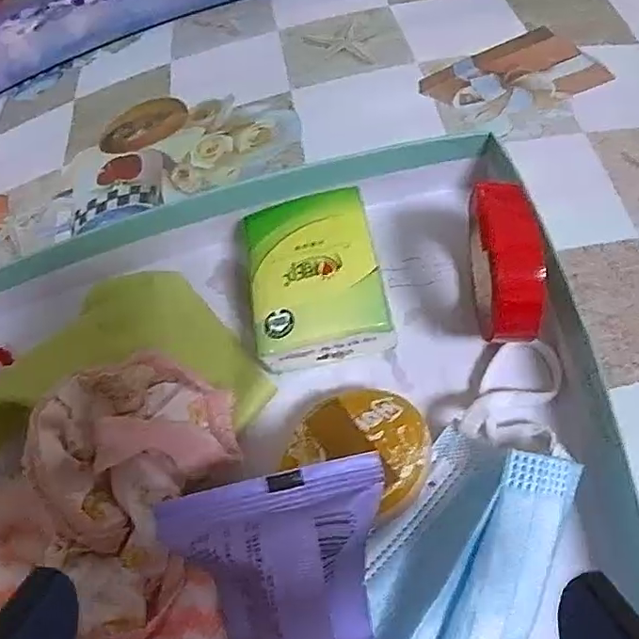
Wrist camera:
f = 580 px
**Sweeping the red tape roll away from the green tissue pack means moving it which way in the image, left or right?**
right

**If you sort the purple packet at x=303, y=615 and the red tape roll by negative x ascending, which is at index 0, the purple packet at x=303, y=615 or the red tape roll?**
the red tape roll

